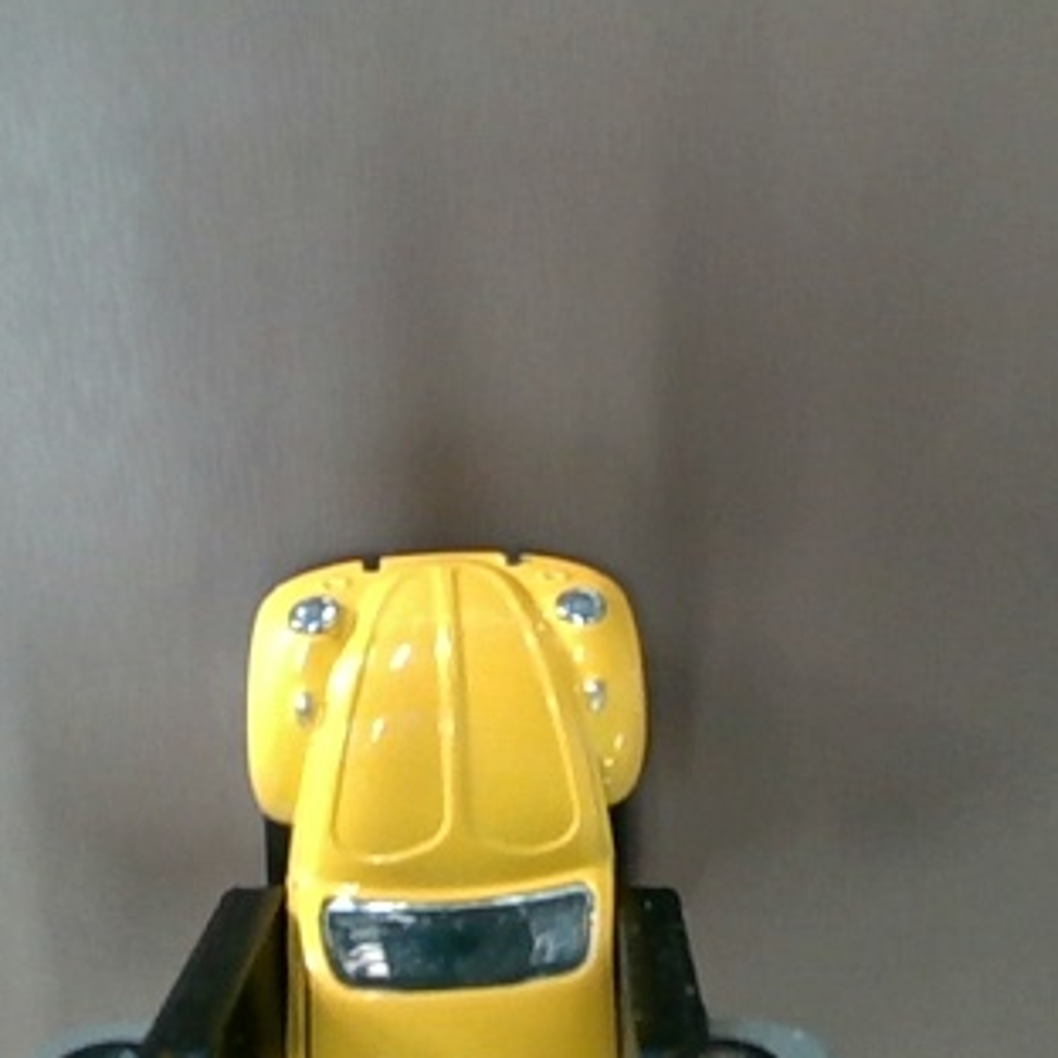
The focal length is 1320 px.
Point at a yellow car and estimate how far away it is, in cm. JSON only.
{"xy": [445, 703], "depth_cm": 14.4}
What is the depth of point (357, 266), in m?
0.163
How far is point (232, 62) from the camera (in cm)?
15.9
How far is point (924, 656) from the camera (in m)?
0.176
